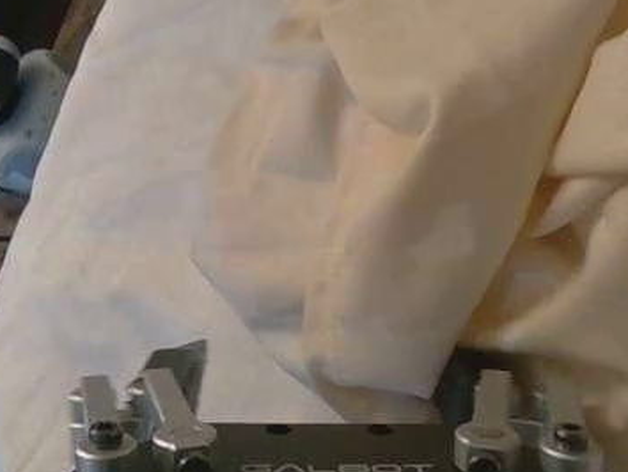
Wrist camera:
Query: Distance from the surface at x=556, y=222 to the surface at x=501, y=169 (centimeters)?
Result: 1.6
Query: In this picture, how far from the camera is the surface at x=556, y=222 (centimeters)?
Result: 15.1
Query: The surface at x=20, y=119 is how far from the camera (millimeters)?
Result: 2238
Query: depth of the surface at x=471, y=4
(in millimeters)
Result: 175
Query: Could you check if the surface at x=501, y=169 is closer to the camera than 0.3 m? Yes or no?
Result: Yes.
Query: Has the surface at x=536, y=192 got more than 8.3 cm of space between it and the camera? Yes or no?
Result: Yes.
